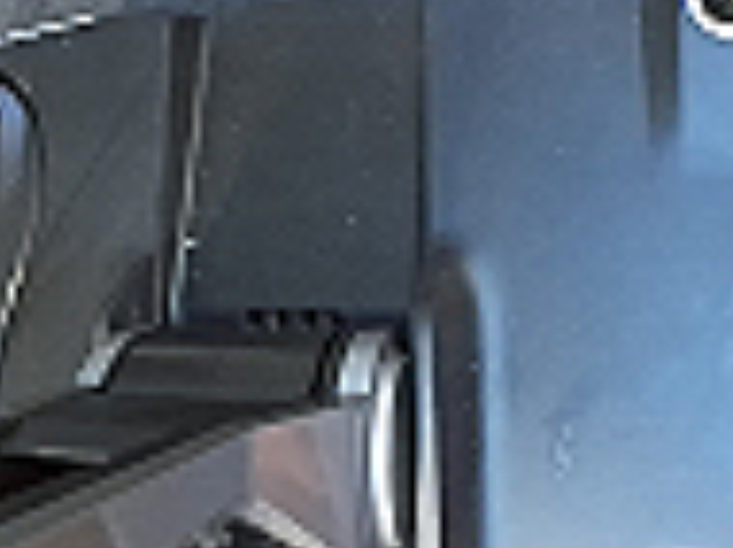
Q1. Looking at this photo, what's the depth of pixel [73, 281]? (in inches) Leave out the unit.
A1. 19.0

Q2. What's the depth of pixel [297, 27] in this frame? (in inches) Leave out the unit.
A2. 19.7

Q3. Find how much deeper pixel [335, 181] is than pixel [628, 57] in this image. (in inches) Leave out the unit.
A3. 2.9

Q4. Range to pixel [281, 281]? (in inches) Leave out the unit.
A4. 18.1

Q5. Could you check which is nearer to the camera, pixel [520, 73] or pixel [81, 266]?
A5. pixel [520, 73]

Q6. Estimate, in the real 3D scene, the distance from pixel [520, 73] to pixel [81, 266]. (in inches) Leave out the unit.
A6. 13.0

